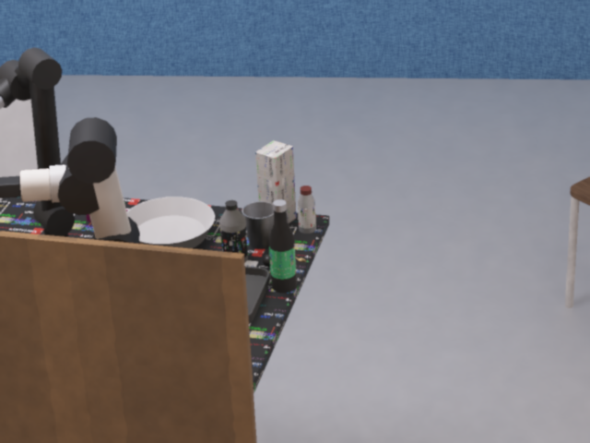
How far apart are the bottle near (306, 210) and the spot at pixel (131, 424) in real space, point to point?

76 centimeters

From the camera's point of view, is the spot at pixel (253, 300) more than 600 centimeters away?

Nope

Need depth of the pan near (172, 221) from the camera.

394 centimeters

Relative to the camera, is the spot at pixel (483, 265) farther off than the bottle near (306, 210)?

Yep

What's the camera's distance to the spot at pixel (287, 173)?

384 centimeters

